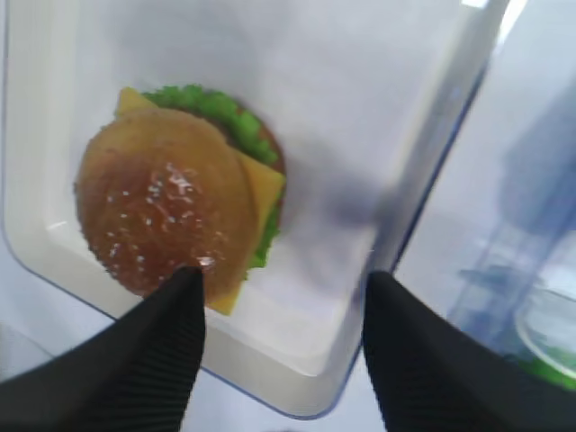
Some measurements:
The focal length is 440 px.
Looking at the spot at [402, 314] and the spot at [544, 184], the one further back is the spot at [544, 184].
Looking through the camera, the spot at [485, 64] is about 18.4 cm away.
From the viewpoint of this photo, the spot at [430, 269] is 22.0 cm away.
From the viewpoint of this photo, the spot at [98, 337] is 8.2 cm away.
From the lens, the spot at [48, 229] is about 32.7 cm away.
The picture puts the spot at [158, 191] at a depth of 17.5 cm.
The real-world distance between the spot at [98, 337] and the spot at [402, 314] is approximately 6.0 cm.
